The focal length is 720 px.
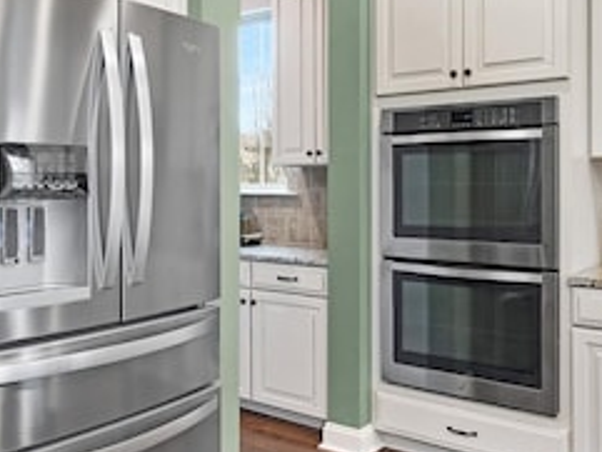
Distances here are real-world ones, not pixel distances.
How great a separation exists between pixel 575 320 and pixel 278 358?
1.45 meters

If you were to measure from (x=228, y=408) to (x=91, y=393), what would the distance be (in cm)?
88

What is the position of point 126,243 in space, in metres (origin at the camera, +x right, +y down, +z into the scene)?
(-0.49, 0.05, 1.94)

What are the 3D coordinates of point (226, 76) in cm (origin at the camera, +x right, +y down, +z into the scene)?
(-29, -56, 261)

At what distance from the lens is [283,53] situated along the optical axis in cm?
424

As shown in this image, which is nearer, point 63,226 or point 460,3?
point 63,226

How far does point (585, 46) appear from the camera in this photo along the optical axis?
10.8 ft

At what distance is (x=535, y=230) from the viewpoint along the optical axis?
3.17 m

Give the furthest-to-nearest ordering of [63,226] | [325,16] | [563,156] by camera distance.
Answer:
1. [325,16]
2. [563,156]
3. [63,226]

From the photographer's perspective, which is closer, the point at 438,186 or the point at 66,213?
the point at 66,213

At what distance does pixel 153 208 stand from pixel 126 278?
0.72 ft

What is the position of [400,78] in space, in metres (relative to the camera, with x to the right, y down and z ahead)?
(0.45, -0.70, 3.44)

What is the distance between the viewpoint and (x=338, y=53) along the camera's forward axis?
11.6 ft

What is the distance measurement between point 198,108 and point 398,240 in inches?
60.5

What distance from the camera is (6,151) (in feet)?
5.42

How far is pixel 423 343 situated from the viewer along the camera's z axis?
345cm

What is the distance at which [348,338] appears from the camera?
355 centimetres

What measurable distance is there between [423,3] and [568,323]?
5.01ft

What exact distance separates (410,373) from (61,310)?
6.81ft

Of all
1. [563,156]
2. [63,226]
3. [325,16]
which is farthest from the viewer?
[325,16]

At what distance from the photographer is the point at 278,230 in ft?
15.3

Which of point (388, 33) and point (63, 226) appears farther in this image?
point (388, 33)

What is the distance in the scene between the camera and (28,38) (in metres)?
1.66
